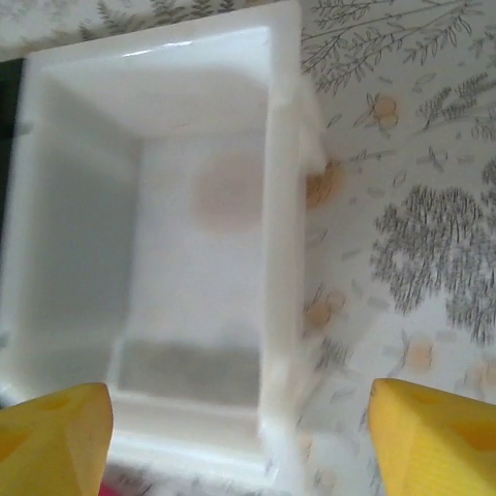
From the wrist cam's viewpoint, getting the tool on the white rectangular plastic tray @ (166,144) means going up.
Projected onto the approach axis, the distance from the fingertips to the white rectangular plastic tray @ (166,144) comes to 170 millimeters.
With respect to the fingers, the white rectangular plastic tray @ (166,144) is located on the left.
